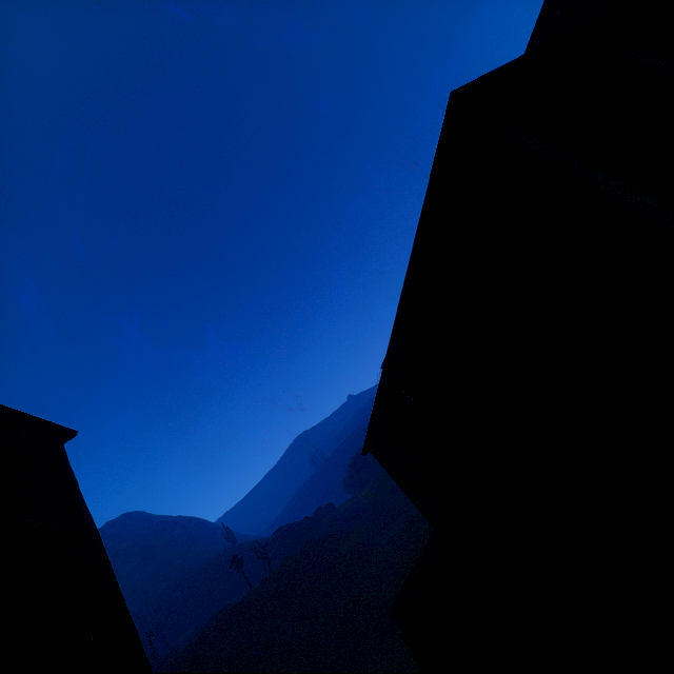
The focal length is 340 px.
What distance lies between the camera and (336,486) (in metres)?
75.8

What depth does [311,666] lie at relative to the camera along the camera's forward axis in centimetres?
1888

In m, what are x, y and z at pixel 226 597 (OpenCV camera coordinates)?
(-14.15, 33.52, 43.34)

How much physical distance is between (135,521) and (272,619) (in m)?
67.5

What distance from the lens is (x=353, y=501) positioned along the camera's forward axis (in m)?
45.8

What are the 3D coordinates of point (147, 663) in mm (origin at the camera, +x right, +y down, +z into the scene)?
(-3033, 5246, 5406)

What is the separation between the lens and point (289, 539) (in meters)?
43.0

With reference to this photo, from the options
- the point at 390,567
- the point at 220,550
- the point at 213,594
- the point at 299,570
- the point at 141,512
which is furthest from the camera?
the point at 141,512

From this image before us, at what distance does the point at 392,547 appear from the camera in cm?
2820

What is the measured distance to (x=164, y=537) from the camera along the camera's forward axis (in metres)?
64.7

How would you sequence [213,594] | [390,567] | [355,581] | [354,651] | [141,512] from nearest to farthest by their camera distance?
[354,651] → [390,567] → [355,581] → [213,594] → [141,512]

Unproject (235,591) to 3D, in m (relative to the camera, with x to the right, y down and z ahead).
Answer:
(-13.36, 33.44, 44.31)

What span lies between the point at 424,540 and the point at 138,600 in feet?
173

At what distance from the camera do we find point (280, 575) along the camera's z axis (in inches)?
1105

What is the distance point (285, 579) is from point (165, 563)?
41191 mm

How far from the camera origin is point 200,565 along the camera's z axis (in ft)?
178

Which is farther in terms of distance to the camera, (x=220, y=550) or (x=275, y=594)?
(x=220, y=550)

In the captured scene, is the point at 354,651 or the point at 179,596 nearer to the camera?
the point at 354,651

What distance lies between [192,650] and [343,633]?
11.0 metres

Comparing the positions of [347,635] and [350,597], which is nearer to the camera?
[347,635]

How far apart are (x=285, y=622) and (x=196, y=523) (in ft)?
203

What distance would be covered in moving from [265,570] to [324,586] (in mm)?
21137

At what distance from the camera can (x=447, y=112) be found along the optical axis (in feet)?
6.01
